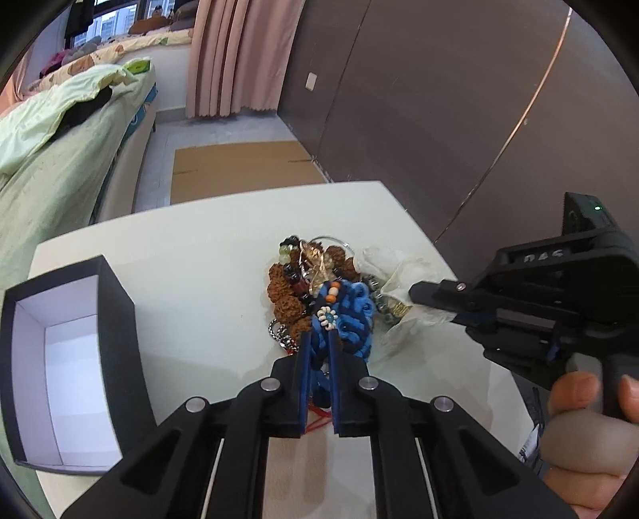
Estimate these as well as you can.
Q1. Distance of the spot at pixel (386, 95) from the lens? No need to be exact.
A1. 637 millimeters.

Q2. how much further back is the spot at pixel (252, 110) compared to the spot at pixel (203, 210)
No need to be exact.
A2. 1201 millimeters.

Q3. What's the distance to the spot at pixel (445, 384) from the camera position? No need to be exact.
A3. 167 millimeters.

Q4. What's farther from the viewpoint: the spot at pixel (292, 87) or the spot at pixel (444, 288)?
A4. The spot at pixel (292, 87).

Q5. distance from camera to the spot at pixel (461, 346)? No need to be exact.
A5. 190 millimeters.

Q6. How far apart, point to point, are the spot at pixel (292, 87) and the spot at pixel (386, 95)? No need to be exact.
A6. 848 millimeters.

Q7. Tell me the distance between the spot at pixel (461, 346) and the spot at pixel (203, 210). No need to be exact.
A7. 272 millimeters.

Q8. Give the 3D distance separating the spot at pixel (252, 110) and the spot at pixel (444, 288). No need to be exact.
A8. 1808 millimeters.

